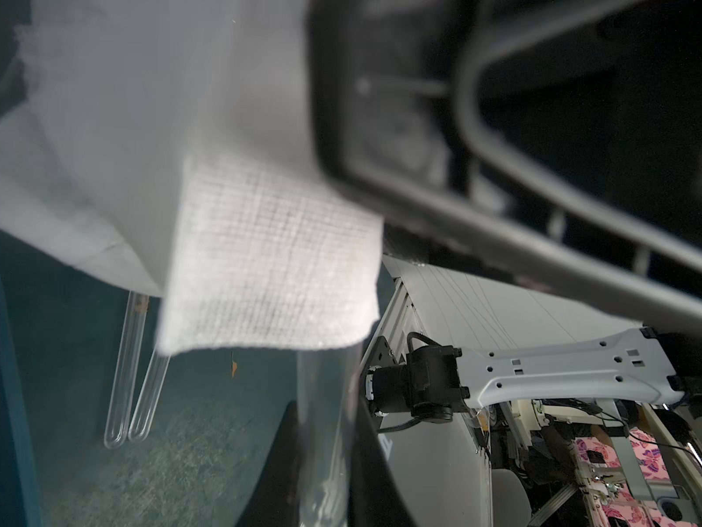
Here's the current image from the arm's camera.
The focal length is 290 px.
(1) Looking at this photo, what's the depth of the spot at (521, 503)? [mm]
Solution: Along the camera's viewing axis, the spot at (521, 503) is 1042 mm out.
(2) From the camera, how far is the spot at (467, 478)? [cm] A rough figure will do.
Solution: The camera is separated from the spot at (467, 478) by 72 cm.
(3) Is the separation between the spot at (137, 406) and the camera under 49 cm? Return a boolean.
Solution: True
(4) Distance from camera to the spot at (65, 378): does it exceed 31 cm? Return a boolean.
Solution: False
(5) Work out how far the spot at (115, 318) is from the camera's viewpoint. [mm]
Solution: From the lens, the spot at (115, 318) is about 214 mm away.
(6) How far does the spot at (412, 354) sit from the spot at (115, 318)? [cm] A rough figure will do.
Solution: Straight-line distance, the spot at (115, 318) to the spot at (412, 354): 37 cm.
